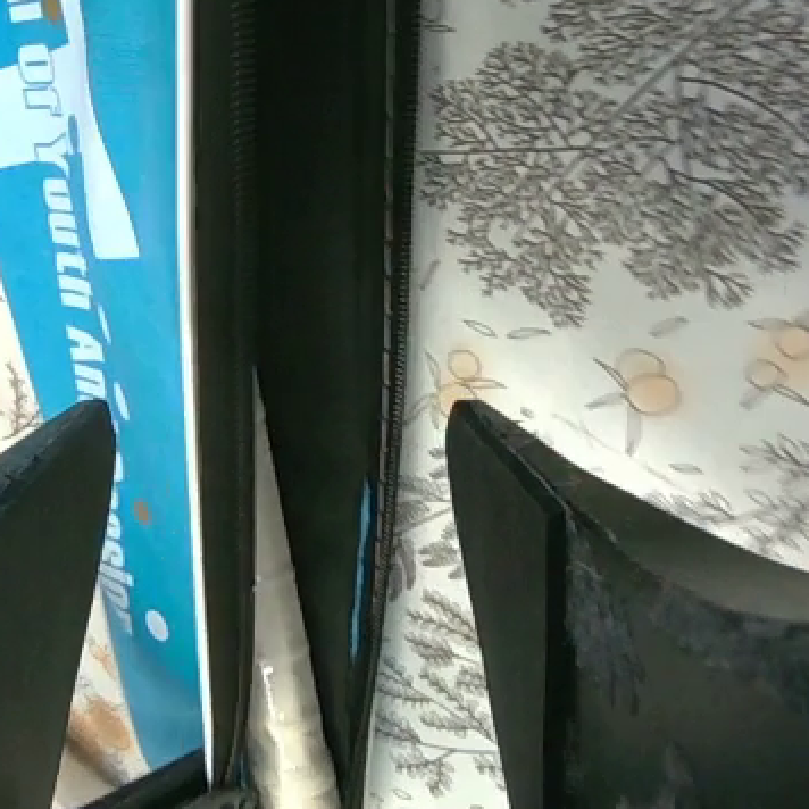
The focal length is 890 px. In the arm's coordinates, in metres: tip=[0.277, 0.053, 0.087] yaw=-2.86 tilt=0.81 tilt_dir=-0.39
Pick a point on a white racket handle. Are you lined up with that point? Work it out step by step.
White racket handle: at (292, 773)
Where the gripper would land if lowered straight down: (485, 295)
Error right in the picture ≈ -0.028 m
Error up in the picture ≈ -0.139 m
Picture right, in the arm's axes = (cos(yaw), sin(yaw)) = (cos(-2.86), sin(-2.86)) = (-0.961, -0.278)
Picture up, in the arm's axes = (-sin(yaw), cos(yaw)) = (0.278, -0.961)
Move = error right × picture right + error up × picture up = -0.028 × (-0.961, -0.278) + (-0.139) × (0.278, -0.961) = (-0.012, 0.141) m
Goal = tip + move = (0.277, 0.053) + (-0.012, 0.141) = (0.265, 0.194) m
Length of the move = √((-0.012)² + 0.141²) = 0.142 m
Lined up (within 0.02 m)? 0.142 ≥ 0.02, so no
